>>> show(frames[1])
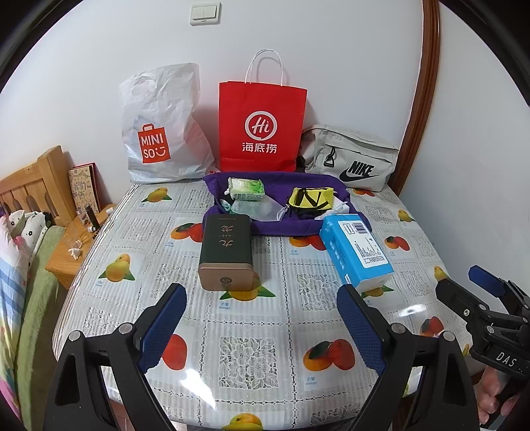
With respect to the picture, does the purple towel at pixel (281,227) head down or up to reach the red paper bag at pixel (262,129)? up
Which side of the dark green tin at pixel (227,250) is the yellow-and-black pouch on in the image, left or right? right
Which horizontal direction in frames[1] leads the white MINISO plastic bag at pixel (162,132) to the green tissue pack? right
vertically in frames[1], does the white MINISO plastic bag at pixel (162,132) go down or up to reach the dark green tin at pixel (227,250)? down
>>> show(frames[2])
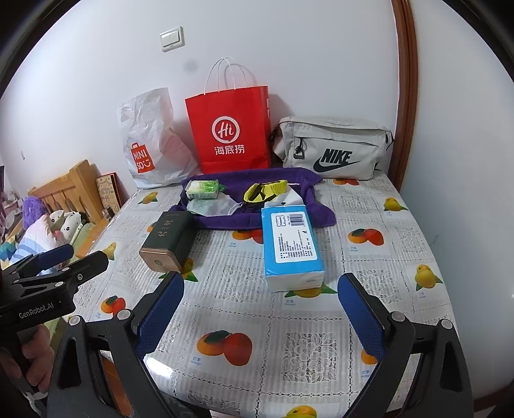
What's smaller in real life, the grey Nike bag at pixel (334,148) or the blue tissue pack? blue tissue pack
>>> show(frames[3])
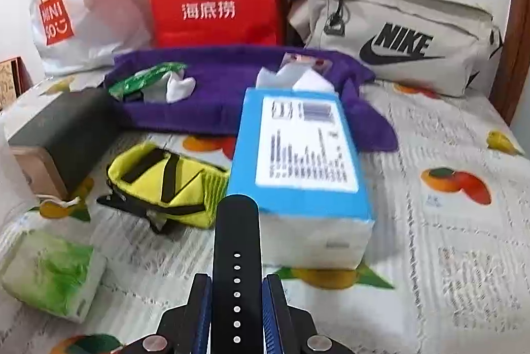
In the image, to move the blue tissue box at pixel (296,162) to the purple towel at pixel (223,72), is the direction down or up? up
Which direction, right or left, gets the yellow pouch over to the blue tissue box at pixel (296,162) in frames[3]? right
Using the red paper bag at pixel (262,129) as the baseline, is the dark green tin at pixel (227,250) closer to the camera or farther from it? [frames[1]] closer
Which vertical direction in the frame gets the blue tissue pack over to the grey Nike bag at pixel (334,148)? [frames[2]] up
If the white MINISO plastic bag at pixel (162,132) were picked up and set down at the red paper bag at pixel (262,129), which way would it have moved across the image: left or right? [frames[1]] right
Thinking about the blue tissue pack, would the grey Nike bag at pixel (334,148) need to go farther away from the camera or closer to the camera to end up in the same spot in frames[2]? closer
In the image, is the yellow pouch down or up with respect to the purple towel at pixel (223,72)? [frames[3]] down
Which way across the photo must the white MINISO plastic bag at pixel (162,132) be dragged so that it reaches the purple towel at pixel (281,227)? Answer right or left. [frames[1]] right
